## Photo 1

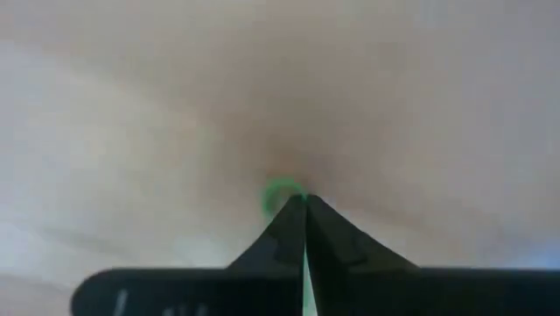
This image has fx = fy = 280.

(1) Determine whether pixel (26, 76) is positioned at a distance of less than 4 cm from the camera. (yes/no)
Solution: no
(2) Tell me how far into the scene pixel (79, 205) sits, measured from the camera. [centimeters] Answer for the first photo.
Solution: 11.3 cm
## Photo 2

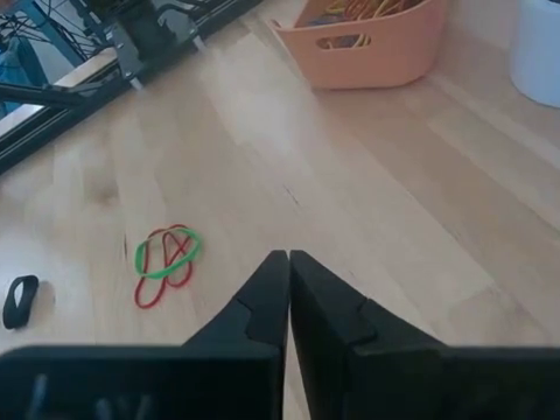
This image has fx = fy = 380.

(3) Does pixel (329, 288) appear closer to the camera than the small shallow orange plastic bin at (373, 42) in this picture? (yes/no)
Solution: yes
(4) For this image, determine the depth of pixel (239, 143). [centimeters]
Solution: 38.7 cm
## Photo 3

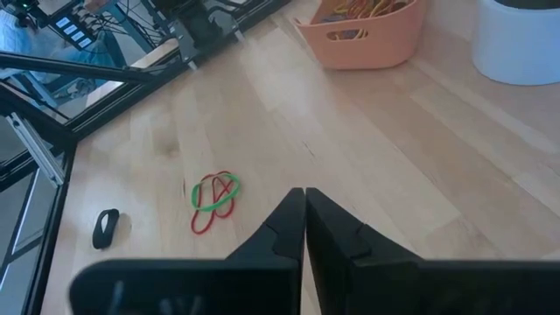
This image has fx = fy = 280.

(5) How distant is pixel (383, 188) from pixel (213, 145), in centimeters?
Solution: 23.5 cm
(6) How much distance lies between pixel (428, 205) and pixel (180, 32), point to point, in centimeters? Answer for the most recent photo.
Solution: 53.9 cm
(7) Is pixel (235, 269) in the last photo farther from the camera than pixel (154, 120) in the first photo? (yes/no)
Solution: no
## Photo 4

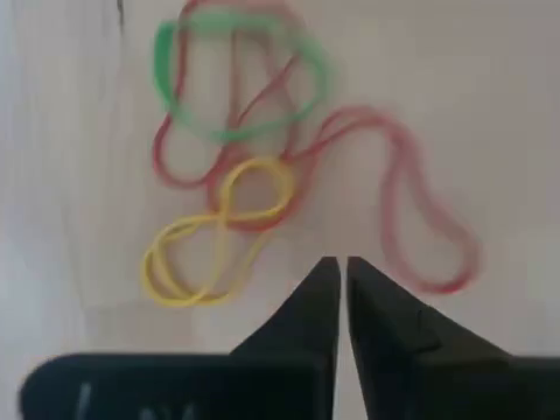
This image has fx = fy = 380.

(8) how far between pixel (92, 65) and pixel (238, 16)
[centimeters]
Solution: 6.3 cm
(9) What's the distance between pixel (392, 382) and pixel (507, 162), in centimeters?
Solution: 12.1 cm
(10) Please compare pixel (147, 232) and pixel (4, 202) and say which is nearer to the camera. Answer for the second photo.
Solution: pixel (147, 232)
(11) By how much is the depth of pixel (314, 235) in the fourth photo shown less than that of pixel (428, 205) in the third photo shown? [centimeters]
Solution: 8.0 cm
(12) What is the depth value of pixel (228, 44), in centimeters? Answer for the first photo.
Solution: 9.4 cm
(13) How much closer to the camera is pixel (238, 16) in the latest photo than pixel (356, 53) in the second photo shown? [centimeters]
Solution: 17.1 cm
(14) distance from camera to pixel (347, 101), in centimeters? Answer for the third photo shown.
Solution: 34.0 cm
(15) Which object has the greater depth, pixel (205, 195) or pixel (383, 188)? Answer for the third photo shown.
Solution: pixel (205, 195)
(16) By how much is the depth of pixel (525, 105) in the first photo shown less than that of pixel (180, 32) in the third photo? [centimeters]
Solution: 45.6 cm
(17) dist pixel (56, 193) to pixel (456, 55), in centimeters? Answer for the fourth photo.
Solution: 17.4 cm
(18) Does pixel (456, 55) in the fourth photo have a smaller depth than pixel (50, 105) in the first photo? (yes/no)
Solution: no
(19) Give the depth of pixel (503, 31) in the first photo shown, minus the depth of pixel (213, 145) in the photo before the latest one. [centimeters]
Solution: -30.2 cm
